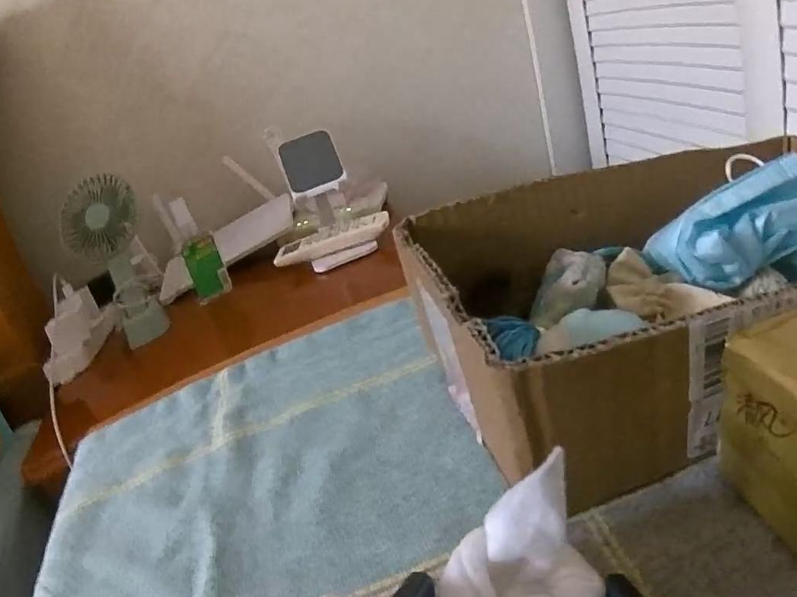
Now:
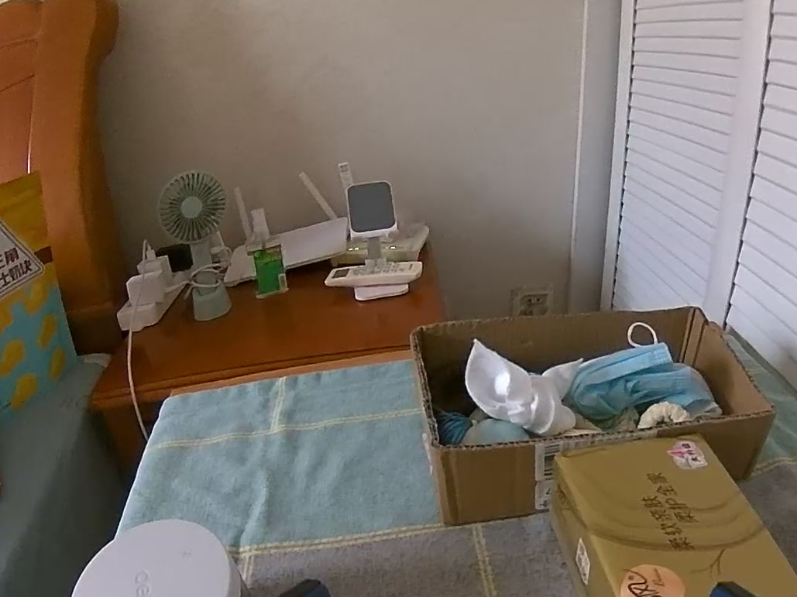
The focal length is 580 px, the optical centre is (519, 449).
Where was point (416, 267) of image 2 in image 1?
[381, 218]
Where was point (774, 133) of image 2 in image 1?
out of view
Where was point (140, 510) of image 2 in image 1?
out of view
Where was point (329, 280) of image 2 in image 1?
[279, 259]
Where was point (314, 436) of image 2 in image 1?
[277, 435]
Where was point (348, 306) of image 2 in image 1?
[309, 285]
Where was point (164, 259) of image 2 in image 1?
[84, 292]
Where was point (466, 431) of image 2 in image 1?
[537, 340]
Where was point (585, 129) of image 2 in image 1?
[540, 39]
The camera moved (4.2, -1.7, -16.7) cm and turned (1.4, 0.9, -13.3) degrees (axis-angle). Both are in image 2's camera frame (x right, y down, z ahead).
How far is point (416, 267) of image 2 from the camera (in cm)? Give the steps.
In image 1: (381, 218)
Lens distortion: too large to triangulate
Depth: about 74.9 cm
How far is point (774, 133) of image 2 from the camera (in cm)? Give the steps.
In image 1: out of view, so can't triangulate
Depth: about 45.1 cm
